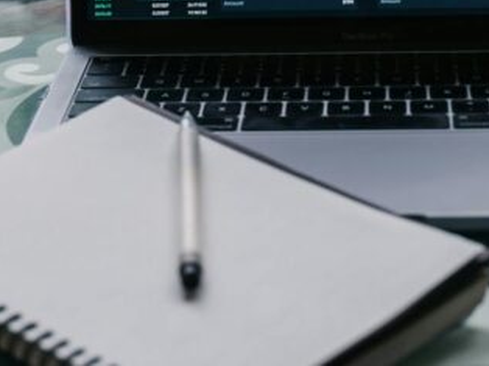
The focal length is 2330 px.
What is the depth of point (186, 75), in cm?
115.5
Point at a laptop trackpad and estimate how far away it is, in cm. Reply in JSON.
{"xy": [411, 168], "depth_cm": 104.3}
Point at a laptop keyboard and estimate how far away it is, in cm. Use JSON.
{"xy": [391, 87], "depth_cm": 114.0}
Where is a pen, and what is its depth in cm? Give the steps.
Pixel: (189, 206)
Opposite edges: (189, 114), (190, 296)
Span in the image = √((190 − 189)² + (296 − 114)²) = 182 px
Actual span ≈ 7.5 cm
Distance from the camera = focal length × actual span / span in the image = 2330 × 7.5 / 182 = 96.0 cm
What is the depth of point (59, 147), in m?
1.011
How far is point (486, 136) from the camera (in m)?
1.077
